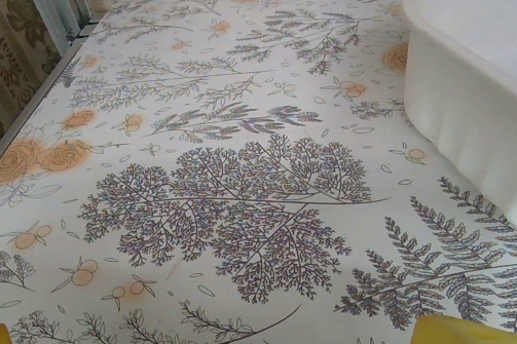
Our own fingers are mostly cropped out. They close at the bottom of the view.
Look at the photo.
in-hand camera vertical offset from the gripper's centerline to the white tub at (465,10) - 6.7 centimeters up
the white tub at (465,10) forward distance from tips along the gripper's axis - 17.3 centimeters
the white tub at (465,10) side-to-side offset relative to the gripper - 14.3 centimeters right
